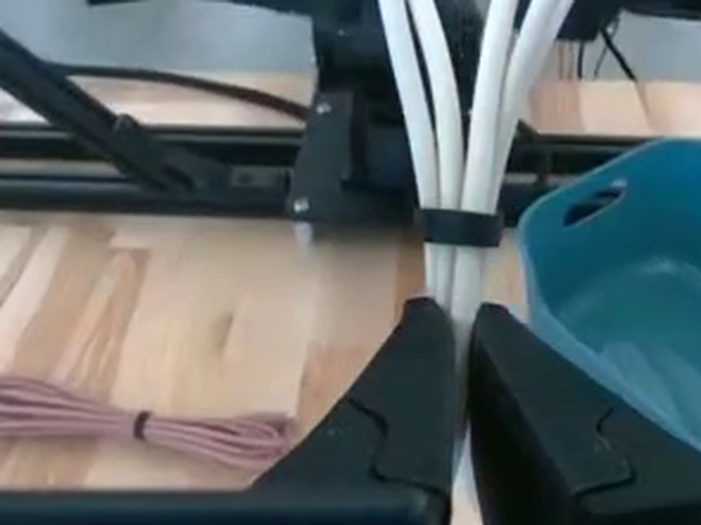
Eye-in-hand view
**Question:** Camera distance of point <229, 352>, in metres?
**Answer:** 0.412

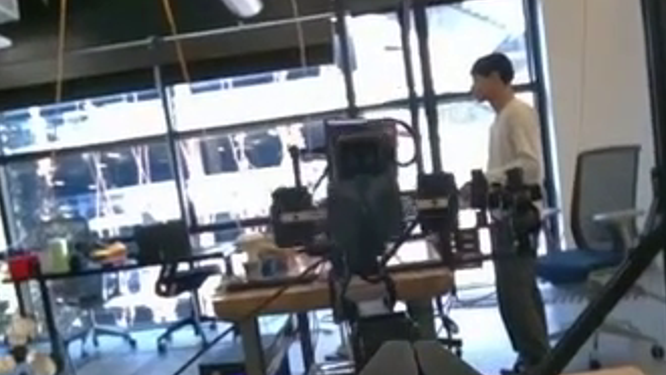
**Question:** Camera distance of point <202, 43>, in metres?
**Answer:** 4.894

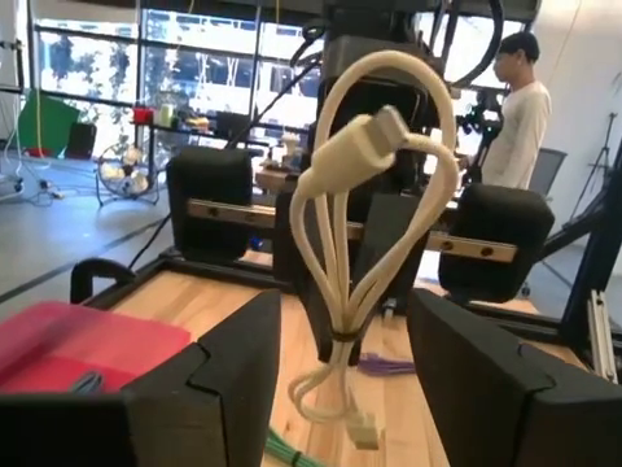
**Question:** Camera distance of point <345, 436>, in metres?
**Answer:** 0.433

